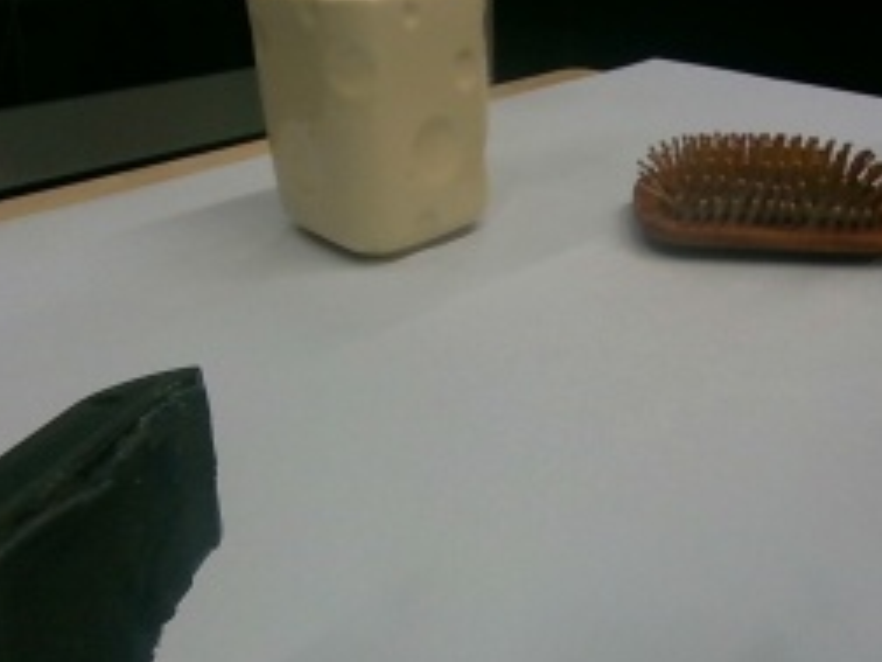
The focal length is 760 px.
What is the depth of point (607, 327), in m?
0.300
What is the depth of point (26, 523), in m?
0.061
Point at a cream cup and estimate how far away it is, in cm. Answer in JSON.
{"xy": [372, 110], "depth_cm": 30.7}
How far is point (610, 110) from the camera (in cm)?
57.7
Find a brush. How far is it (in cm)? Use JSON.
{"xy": [775, 190], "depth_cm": 34.4}
